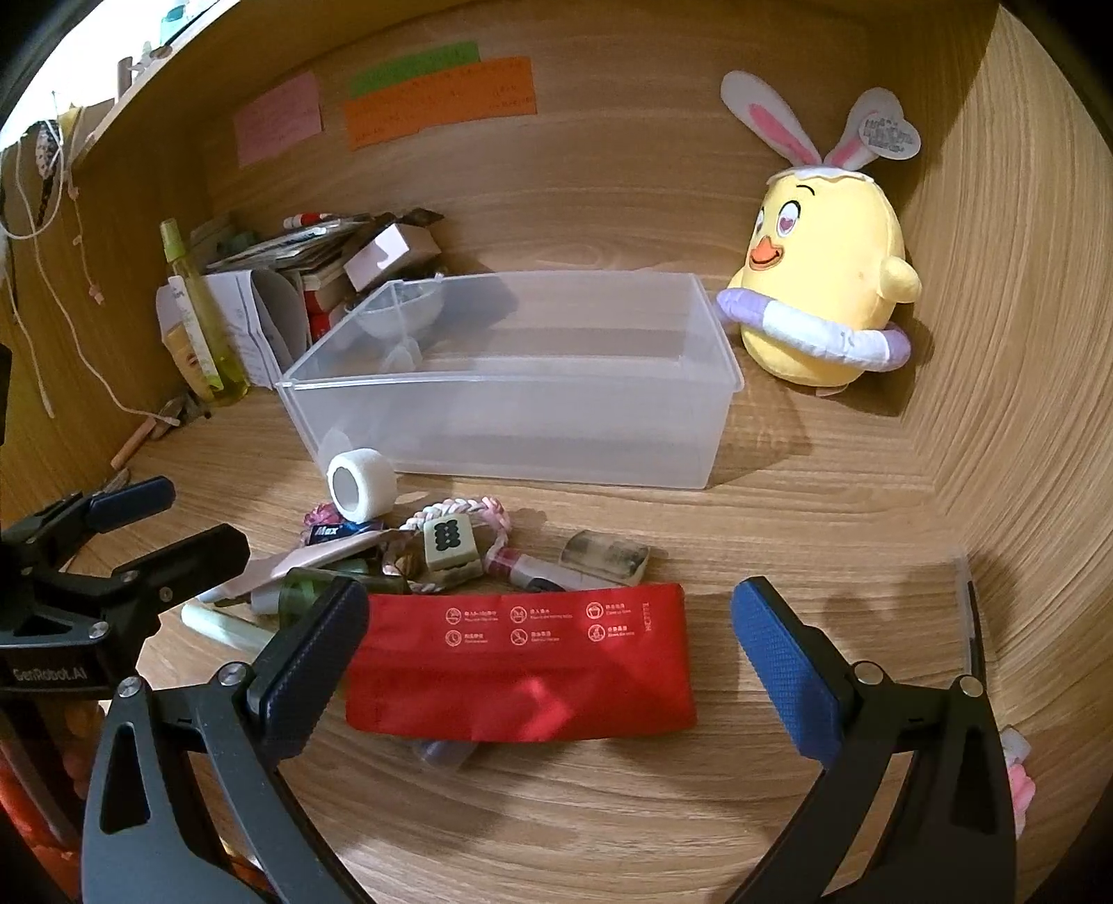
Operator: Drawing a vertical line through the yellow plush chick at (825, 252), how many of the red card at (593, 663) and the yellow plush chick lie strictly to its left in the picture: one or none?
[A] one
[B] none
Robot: [A]
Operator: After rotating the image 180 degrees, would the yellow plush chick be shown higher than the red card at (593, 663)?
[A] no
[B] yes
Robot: [A]
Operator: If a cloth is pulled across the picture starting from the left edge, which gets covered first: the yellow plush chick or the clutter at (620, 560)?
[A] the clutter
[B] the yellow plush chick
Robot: [A]
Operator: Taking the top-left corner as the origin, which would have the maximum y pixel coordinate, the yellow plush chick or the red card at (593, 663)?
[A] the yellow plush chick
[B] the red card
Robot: [B]
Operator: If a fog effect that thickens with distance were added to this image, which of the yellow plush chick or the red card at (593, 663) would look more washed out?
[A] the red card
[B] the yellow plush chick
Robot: [B]
